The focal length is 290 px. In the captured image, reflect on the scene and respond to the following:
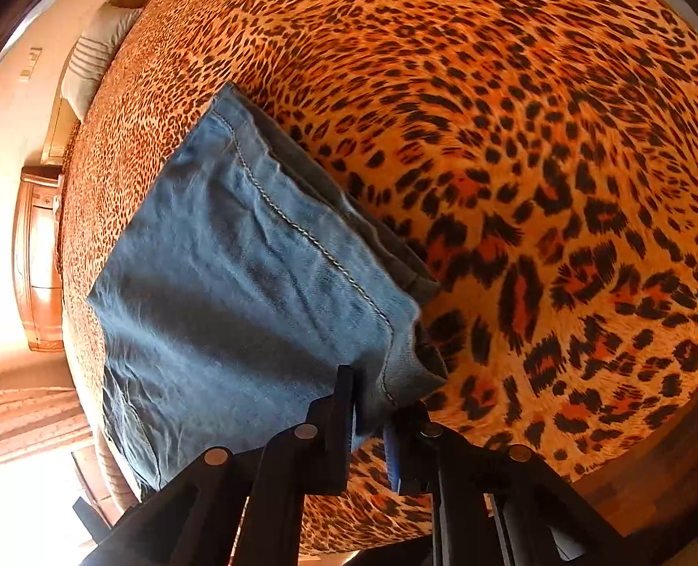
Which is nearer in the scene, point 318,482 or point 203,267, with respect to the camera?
point 318,482

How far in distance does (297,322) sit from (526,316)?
10.8 cm

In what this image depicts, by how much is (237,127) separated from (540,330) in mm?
206

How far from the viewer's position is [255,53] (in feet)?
0.55

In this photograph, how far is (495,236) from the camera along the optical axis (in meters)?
0.11

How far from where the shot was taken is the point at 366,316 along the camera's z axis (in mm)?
123

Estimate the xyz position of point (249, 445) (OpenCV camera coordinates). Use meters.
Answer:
(-0.068, 0.109, 0.169)

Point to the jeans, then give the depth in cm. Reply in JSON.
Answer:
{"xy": [239, 275], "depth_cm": 16.3}

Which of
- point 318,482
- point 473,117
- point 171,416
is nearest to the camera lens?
point 318,482

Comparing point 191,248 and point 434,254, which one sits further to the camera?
point 191,248

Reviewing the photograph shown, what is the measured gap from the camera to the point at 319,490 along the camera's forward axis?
0.218 feet

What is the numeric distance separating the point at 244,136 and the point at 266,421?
6.97 inches

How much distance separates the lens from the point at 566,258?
0.10 metres

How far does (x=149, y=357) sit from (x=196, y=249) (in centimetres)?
12.3

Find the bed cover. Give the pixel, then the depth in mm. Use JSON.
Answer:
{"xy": [544, 208], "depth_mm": 99}

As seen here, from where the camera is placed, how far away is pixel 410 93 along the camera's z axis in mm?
120

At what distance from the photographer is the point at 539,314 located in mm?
103

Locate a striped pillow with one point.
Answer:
[96, 61]

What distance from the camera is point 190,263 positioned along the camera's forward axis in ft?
0.62

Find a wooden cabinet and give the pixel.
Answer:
(37, 256)

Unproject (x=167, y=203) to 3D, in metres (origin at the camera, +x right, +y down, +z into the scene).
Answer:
(-0.149, -0.066, 0.202)
